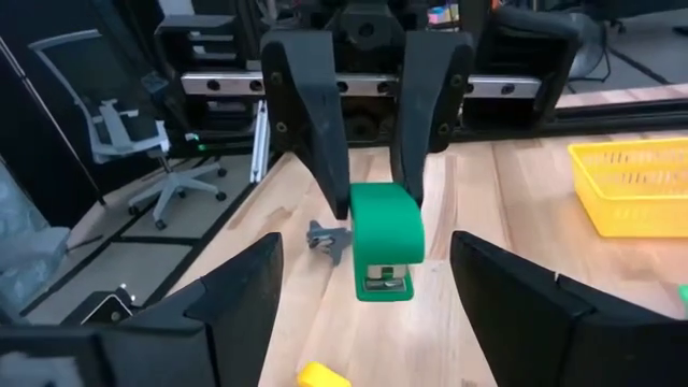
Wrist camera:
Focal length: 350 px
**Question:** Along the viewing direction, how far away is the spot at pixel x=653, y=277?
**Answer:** 30.1 cm

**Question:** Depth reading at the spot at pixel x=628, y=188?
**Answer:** 40.4 cm

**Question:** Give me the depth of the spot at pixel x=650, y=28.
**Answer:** 359.5 cm

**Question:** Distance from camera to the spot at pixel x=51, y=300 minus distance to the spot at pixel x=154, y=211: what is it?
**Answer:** -50.3 cm

